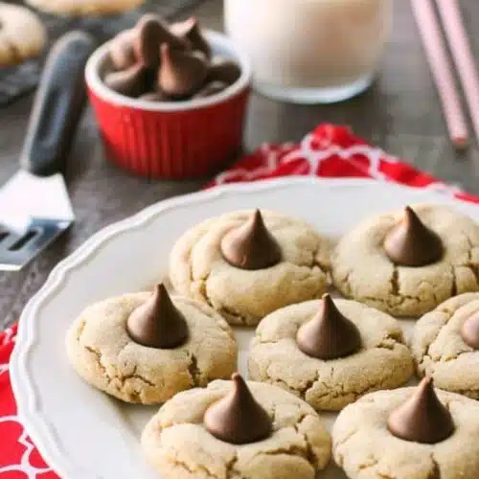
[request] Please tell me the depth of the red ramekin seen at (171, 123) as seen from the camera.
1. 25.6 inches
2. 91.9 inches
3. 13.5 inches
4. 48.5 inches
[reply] 1
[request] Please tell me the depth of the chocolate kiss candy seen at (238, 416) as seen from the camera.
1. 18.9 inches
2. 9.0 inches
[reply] 1
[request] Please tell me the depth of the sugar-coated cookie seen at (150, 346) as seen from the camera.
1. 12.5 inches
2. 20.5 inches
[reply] 2
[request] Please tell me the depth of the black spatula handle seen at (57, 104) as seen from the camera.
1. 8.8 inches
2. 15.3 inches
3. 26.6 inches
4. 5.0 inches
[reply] 3
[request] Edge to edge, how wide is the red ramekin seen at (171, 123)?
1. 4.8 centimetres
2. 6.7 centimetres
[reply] 2
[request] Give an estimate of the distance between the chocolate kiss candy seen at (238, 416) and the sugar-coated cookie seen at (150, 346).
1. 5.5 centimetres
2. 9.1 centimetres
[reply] 1
